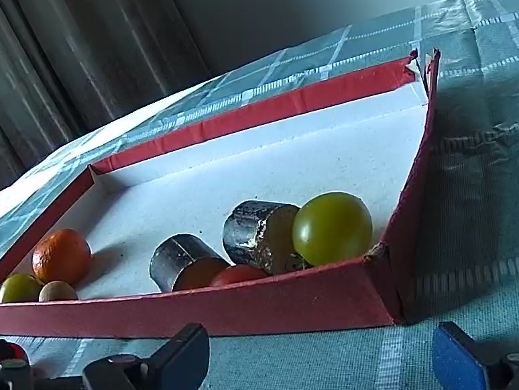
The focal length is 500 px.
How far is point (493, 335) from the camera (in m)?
0.159
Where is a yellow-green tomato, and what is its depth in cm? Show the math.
Position in the image: (332, 227)
Edge pixels: (292, 236), (371, 218)
Span in pixels = √((371 - 292)² + (236 - 218)²) = 81 px
Physical span ≈ 3.3 cm
Depth = focal length × physical span / span in pixels = 500 × 3.3 / 81 = 20.4 cm
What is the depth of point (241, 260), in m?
0.225
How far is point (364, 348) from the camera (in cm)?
17.9
